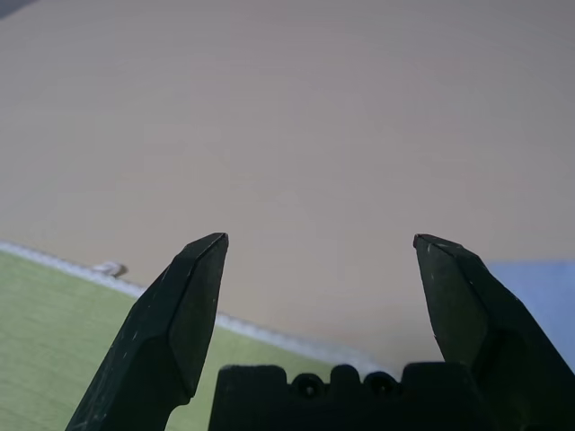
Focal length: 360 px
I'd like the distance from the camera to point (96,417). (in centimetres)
6.2 cm

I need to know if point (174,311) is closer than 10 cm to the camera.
yes

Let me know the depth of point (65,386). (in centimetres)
23.3 cm

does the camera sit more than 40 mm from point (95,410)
yes

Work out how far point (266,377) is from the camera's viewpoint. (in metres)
0.065 m

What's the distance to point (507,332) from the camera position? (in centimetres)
7.5 cm

